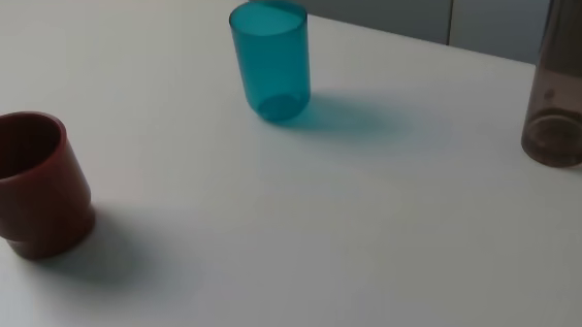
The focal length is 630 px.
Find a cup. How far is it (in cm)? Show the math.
Location: (46, 213)
Edge pixels: (47, 115), (47, 257)
Size in the image = 257 - 115 = 142 px
Physical size ≈ 11.3 cm
Depth = focal length · physical size / size in the image = 630 · 11.3 / 142 = 50.1 cm
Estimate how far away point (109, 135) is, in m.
0.603
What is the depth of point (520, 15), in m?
0.766
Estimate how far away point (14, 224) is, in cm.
46.4
